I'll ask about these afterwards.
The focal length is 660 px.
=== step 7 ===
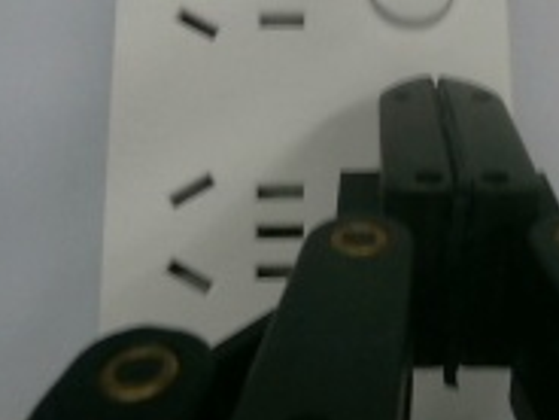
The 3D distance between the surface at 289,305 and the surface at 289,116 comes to 2.1 inches.
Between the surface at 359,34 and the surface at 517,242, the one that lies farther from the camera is the surface at 359,34.
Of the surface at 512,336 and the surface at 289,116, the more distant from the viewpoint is the surface at 289,116.
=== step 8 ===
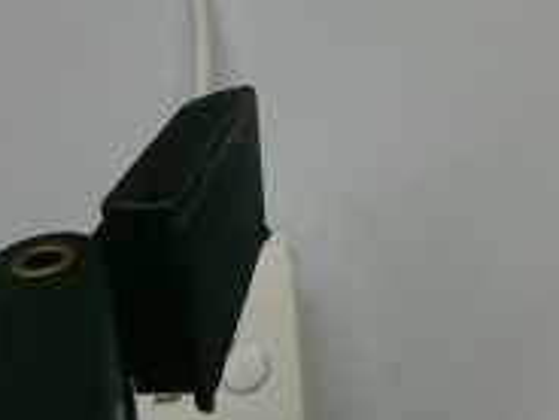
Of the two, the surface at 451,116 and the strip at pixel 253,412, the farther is the surface at 451,116.
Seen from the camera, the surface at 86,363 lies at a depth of 2.6 inches.
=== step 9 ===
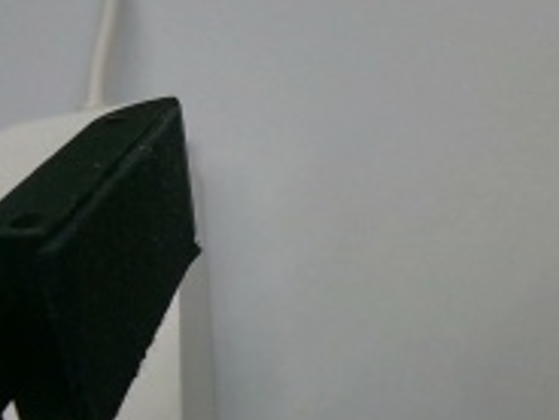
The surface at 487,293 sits 7.8 inches from the camera.
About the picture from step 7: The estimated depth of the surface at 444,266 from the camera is 3.2 inches.
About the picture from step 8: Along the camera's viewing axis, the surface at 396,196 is 10.4 inches out.
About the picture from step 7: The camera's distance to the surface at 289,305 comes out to 2.6 inches.
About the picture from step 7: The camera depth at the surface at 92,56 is 5.9 inches.
